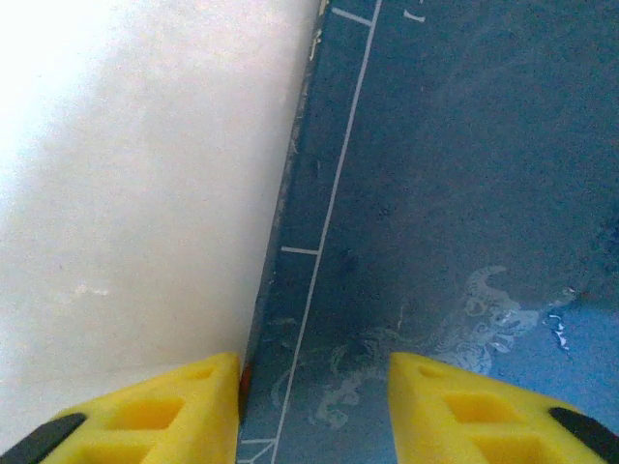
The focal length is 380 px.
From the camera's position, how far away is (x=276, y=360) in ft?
0.297

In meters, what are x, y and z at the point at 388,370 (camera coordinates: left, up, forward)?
(-0.021, -0.037, 0.100)

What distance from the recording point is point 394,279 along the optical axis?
0.302 feet

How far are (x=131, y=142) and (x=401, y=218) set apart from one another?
6.1 centimetres

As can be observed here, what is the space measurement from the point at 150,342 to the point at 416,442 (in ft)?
0.207

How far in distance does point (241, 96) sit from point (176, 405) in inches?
2.50

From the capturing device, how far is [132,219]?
0.083 meters

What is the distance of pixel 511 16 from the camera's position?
82 millimetres

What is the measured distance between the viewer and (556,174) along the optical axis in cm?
9.4

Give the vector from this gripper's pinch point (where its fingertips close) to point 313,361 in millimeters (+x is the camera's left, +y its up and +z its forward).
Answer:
(1, 3, -1)

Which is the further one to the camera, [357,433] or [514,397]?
[357,433]

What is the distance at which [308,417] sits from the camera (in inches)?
3.85

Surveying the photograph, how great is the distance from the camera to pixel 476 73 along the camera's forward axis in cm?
8.3

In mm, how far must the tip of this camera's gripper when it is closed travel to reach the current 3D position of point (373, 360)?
15

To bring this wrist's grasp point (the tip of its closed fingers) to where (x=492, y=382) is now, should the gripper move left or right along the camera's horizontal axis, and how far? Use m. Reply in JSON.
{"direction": "right", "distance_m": 0.034}

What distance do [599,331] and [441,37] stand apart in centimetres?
9.7

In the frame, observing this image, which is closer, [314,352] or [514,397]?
[514,397]

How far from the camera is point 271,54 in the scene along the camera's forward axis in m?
0.081

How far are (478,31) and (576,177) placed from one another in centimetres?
4.6

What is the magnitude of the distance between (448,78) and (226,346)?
8.2cm

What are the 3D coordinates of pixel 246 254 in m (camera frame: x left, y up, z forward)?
(0.015, -0.006, 0.091)

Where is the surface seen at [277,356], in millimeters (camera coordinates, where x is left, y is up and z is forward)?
(8, -30, 90)

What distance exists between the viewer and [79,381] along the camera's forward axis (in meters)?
0.090
